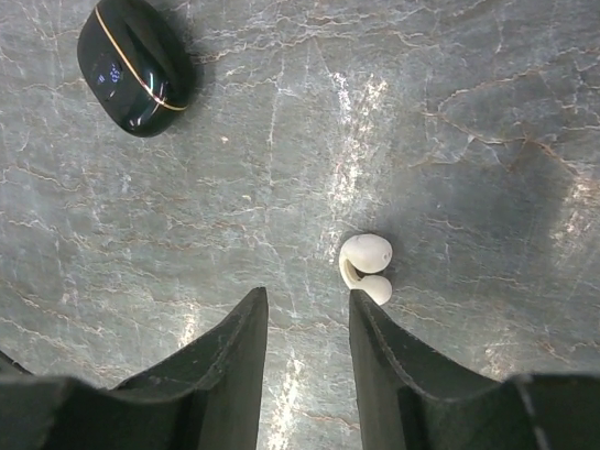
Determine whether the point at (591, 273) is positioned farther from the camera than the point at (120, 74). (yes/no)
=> No
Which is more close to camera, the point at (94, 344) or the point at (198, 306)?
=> The point at (198, 306)
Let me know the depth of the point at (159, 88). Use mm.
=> Approximately 172 millimetres
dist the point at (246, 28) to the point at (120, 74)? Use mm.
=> Approximately 53 millimetres
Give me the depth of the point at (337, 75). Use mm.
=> Approximately 158 millimetres
